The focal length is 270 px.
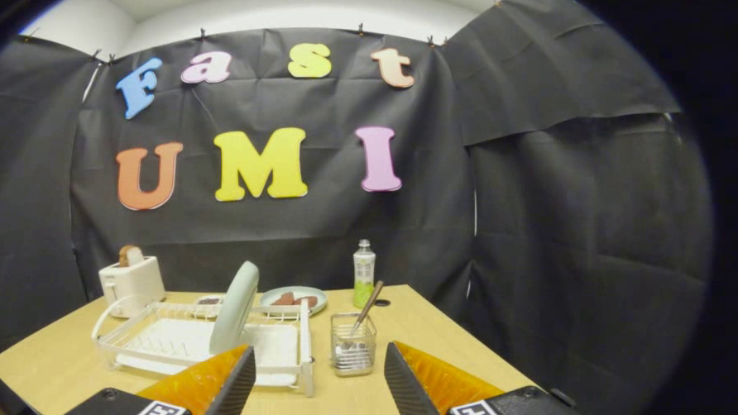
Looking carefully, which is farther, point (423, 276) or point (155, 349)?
point (423, 276)

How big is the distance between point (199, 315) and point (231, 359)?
2.056 feet

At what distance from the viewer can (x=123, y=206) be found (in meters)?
0.73

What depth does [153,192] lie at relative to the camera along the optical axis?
78.4cm

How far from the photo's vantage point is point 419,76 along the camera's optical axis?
1.14 metres

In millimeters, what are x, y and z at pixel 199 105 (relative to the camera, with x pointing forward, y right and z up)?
(863, -659, 523)

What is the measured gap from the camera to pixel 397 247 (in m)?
1.04

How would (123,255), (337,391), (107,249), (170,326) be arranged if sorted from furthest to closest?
1. (107,249)
2. (123,255)
3. (170,326)
4. (337,391)

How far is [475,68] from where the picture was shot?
97.8 cm

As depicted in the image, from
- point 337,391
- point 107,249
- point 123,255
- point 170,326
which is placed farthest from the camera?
point 107,249

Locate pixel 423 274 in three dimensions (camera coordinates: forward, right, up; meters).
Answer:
(1.062, 0.232, -0.312)

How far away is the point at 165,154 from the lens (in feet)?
2.65

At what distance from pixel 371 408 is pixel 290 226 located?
77.6 centimetres

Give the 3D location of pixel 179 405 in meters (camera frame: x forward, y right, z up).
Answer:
(0.049, -0.064, -0.079)

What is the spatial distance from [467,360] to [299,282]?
0.71 metres

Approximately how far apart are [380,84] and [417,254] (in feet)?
2.82

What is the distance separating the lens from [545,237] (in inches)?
28.41

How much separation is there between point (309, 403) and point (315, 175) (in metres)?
0.85

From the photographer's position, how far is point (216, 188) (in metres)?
0.87

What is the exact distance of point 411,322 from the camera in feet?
1.86

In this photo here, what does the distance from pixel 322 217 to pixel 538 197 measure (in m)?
0.78

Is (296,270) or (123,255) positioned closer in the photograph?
(123,255)

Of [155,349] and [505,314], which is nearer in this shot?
[155,349]
